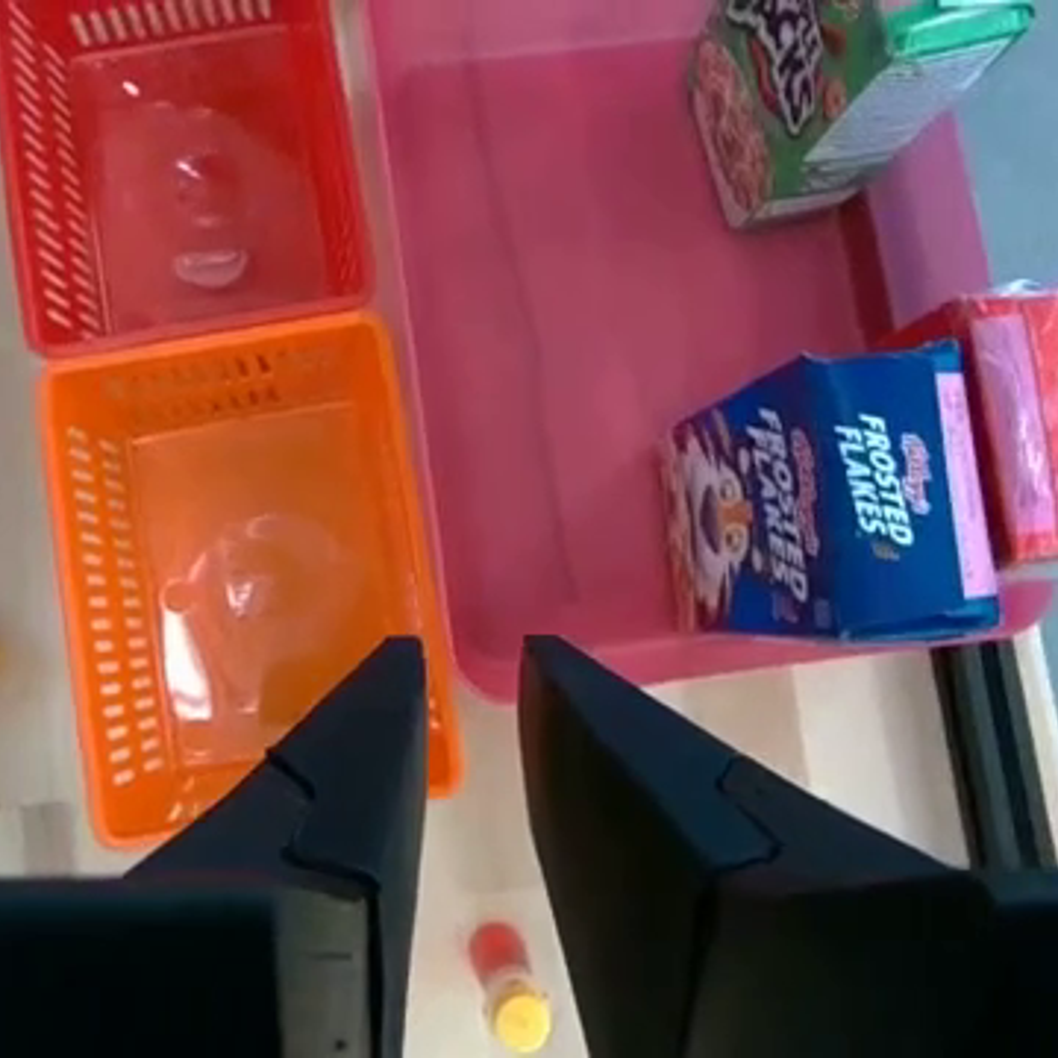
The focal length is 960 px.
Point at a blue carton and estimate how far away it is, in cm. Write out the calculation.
Position in the image: (833, 530)
Edge pixels: (809, 356), (844, 639)
Apparent size = sqrt((844 - 809)^2 + (639 - 356)^2) = 285 px
Real size: about 6.9 cm
Depth = focal length * real size / apparent size = 960 * 6.9 / 285 = 23.2 cm
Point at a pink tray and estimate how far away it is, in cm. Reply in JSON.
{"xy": [583, 351], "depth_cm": 36.1}
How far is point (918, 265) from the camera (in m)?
0.33
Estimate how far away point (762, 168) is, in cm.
32.7
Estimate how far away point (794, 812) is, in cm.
6.7
